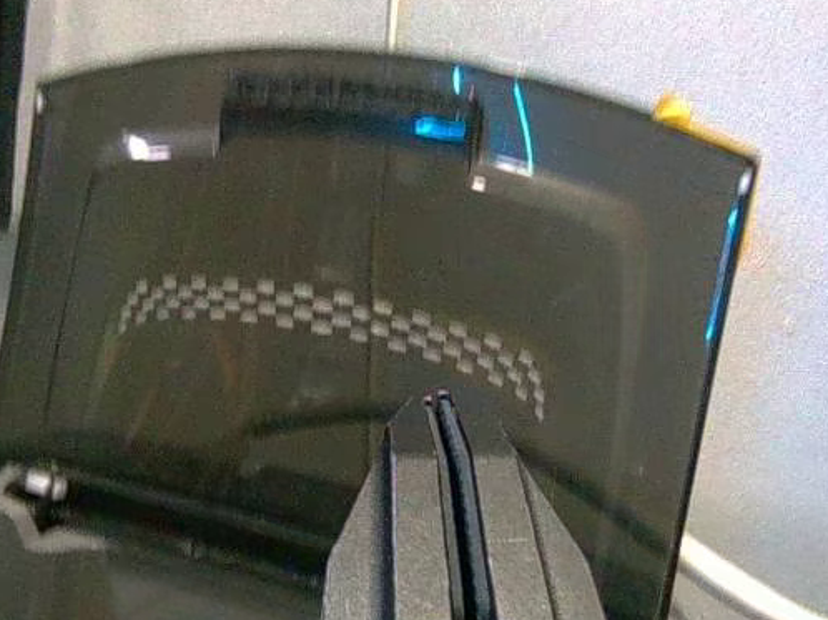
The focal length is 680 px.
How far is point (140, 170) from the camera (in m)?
0.411
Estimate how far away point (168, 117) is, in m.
0.399
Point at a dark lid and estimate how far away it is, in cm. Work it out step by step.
Pixel: (276, 243)
Edge pixels: (19, 249), (706, 396)
Size in the image = sqrt((706 - 19)**2 + (396 - 249)**2) = 703 px
Actual size ~ 41.8 cm
Depth = focal length * actual size / size in the image = 680 * 41.8 / 703 = 40.4 cm
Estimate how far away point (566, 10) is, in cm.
51.0
